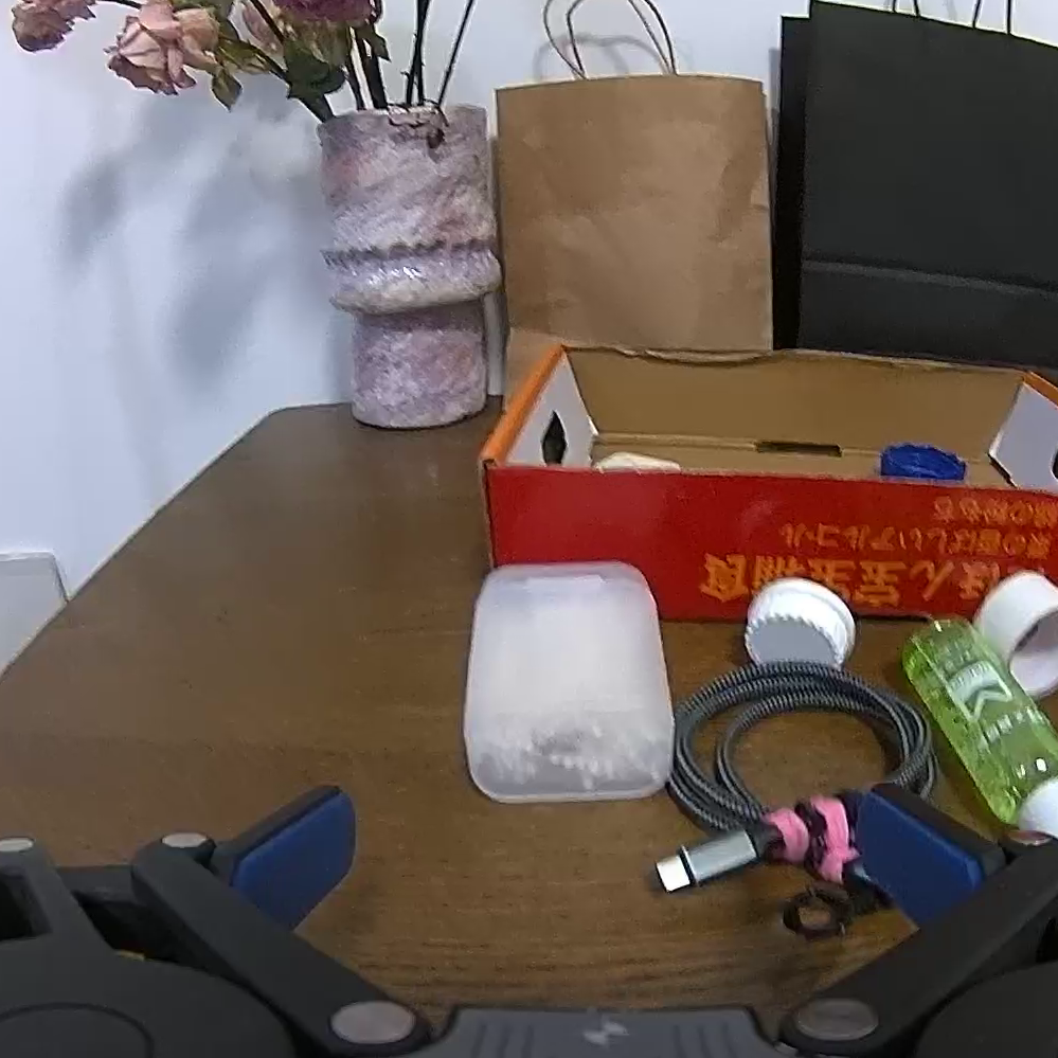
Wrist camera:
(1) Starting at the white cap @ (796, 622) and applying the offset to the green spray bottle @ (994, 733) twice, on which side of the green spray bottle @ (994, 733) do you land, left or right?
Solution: Right
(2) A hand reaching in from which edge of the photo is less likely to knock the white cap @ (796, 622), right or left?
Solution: Left
